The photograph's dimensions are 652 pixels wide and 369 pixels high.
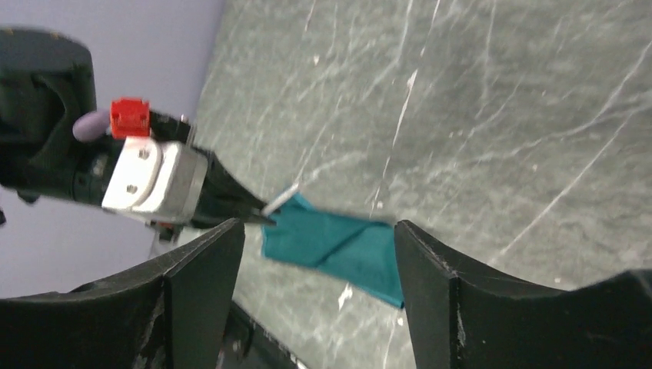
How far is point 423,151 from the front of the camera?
0.402 meters

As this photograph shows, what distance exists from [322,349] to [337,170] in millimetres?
250

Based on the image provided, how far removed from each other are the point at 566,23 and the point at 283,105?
0.396 metres

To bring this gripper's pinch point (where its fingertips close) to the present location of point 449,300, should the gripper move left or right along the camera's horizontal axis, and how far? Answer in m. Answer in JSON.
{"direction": "right", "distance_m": 0.033}

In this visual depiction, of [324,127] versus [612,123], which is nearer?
[612,123]

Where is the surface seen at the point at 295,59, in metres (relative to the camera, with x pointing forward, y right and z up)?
(0.560, -0.061, 0.207)

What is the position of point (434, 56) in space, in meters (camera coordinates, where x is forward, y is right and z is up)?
(0.407, 0.125, 0.155)

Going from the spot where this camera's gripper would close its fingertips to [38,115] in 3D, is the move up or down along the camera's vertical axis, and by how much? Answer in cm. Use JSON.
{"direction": "up", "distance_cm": 6.0}

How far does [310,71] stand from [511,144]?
32.5 centimetres

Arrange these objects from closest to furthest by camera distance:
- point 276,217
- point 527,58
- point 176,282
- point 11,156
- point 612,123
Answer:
point 176,282 → point 11,156 → point 612,123 → point 527,58 → point 276,217

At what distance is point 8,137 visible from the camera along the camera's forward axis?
0.693 feet

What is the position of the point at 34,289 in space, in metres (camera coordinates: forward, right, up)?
(0.631, -0.568, -0.204)

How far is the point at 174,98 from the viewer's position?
2.363ft

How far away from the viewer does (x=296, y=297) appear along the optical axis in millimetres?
499

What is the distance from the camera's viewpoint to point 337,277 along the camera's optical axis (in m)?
0.441

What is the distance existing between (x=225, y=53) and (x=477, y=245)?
2.005ft

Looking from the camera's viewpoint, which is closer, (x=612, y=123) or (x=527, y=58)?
(x=612, y=123)

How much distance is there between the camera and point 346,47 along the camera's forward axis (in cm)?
49.4

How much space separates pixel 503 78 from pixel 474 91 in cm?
3.1

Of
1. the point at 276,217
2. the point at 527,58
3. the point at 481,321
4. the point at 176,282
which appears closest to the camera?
the point at 481,321

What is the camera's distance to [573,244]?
0.302 meters

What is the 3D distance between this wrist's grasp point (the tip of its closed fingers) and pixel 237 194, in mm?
163

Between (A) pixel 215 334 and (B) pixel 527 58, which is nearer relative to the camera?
(A) pixel 215 334

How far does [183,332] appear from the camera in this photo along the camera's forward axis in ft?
0.285

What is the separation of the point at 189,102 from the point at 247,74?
192 mm

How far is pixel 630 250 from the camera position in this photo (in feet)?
0.913

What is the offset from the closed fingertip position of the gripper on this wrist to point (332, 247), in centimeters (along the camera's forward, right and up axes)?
(28.3, 0.6, -6.5)
